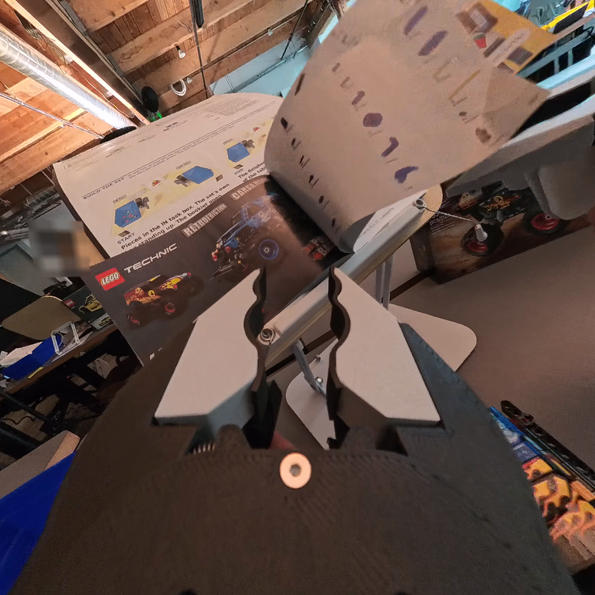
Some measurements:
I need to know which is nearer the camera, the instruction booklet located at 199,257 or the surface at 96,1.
The instruction booklet located at 199,257.

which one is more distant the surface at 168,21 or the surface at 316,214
The surface at 168,21.

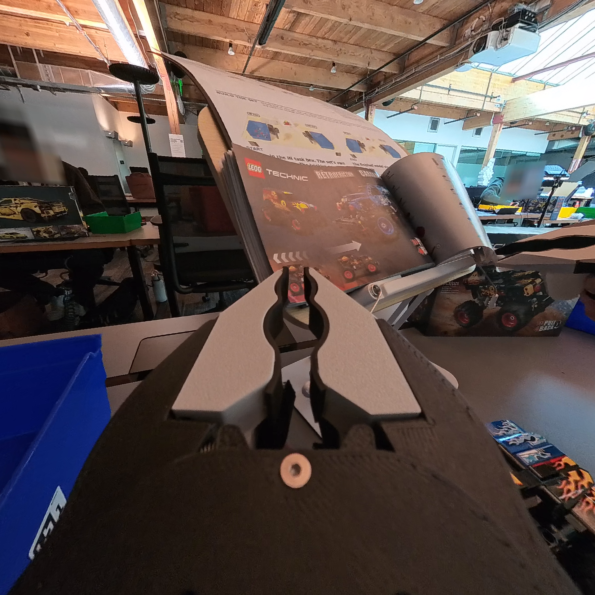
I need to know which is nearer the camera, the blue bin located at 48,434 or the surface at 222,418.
The surface at 222,418.

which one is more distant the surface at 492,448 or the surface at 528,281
The surface at 528,281.

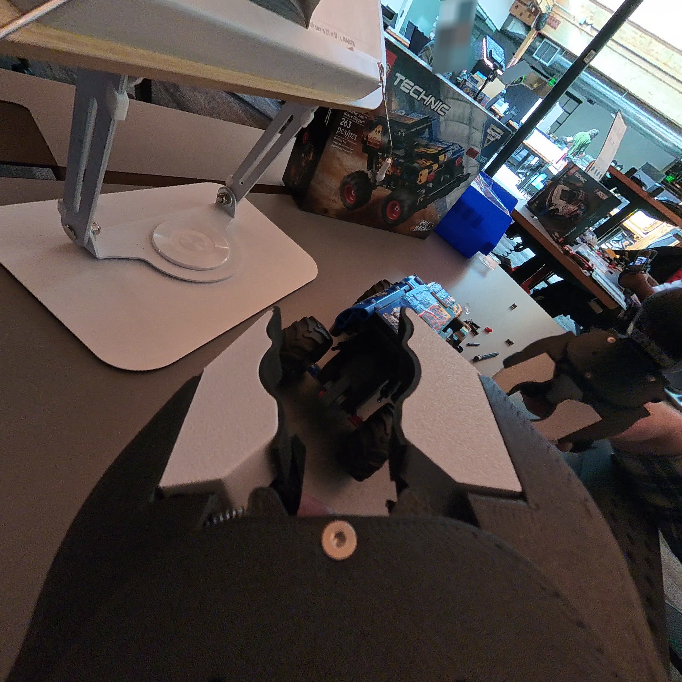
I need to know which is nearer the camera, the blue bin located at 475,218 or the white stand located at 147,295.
The white stand.

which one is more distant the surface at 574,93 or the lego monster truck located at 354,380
The surface at 574,93.

